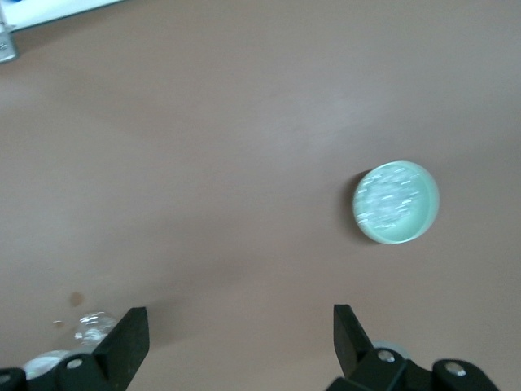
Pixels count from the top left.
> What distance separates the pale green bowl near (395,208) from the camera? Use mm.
543 millimetres
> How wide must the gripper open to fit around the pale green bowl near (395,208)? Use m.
0.14 metres
